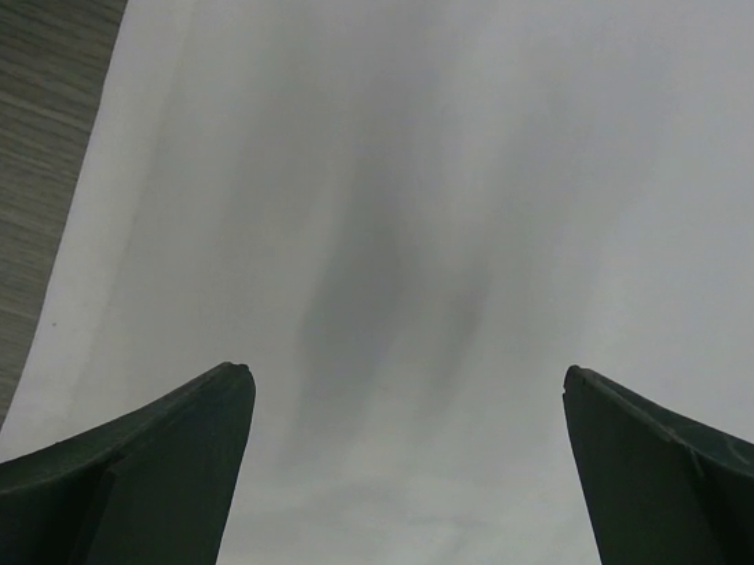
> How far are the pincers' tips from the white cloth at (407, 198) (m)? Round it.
The fingertips are 0.07m from the white cloth.
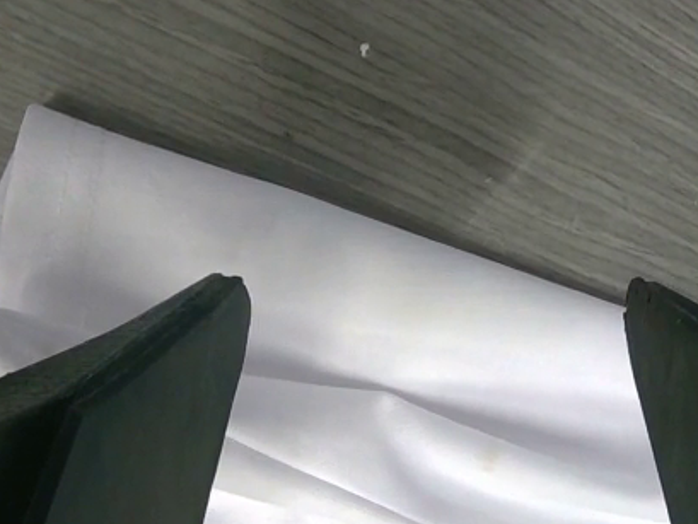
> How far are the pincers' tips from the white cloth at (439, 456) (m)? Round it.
The fingertips are 0.09m from the white cloth.
